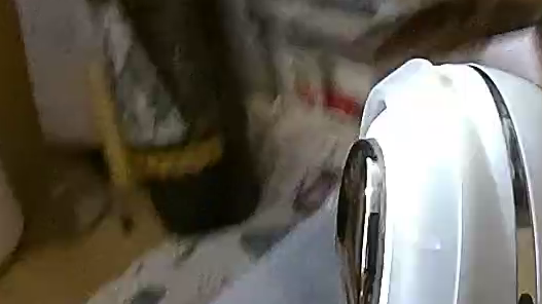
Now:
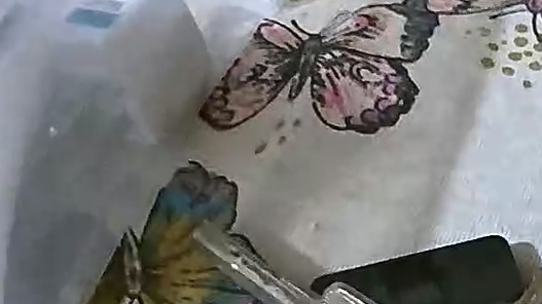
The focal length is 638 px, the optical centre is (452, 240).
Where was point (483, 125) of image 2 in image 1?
out of view
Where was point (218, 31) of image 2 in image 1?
out of view
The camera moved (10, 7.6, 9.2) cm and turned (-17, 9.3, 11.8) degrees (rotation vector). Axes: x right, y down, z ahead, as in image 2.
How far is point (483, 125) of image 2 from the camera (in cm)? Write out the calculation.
Match in image 1: out of view, so can't triangulate
Depth ≈ 16.2 cm
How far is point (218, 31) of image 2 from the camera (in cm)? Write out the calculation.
Match in image 1: out of view, so can't triangulate
Depth ≈ 18.2 cm
